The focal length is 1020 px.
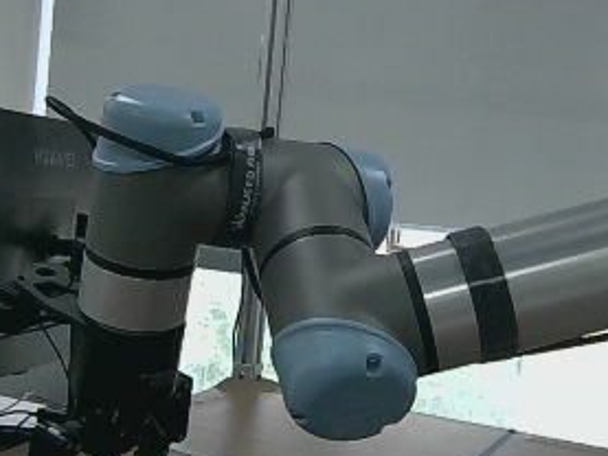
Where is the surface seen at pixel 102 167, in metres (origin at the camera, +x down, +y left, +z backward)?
(-0.037, 0.124, -0.627)

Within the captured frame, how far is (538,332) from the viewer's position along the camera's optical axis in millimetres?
546

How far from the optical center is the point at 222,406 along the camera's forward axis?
1.27 m

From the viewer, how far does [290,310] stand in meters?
0.57

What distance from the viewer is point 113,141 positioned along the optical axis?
0.62 m

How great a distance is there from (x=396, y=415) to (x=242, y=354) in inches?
35.33

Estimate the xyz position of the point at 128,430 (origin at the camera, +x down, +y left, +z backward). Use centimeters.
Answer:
(14.1, 12.1, -70.0)

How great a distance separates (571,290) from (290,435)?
2.229ft

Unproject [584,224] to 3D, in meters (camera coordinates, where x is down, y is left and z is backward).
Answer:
(-0.002, -0.151, -0.550)

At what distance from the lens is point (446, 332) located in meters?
0.55

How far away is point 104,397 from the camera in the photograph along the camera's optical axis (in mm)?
675

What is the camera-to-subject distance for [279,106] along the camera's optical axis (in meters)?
1.45

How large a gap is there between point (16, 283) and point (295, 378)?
251mm

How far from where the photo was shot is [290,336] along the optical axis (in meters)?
0.56

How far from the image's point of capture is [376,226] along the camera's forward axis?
64.6 centimetres
